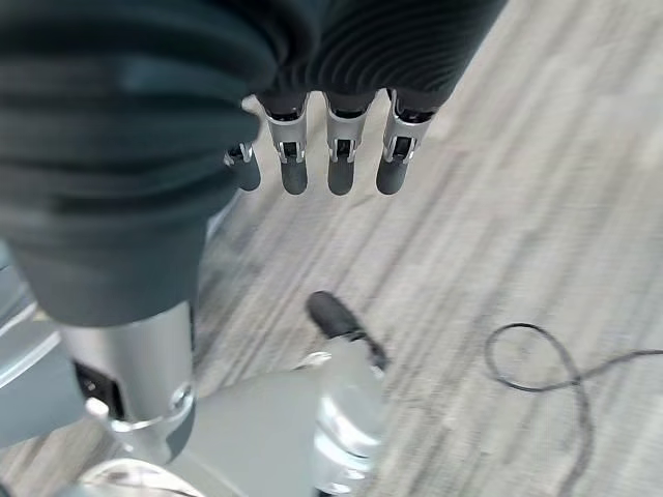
how far away is the surface at <356, 299> from the camera in this shot
Round it. 59 centimetres from the camera.
i need the depth for the surface at <447, 401>
Round it. The camera is 57 centimetres from the surface at <447, 401>.
If you stretched a string from the surface at <342, 451> straight to the surface at <375, 67>, how long would it be? Round it. About 31 centimetres.
Tell me how far into the scene the surface at <450, 21> sits, measured from the camera. Round it. Roughly 7 centimetres.
Need the closer of the surface at <375, 67> and the surface at <342, 451> to the camera. The surface at <375, 67> sits closer.
Is the surface at <343, 55> or is the surface at <450, 240> the farther one from the camera? The farther one is the surface at <450, 240>.
What is the direct line distance between the surface at <356, 299> and the surface at <447, 401>? Round it. approx 23 centimetres
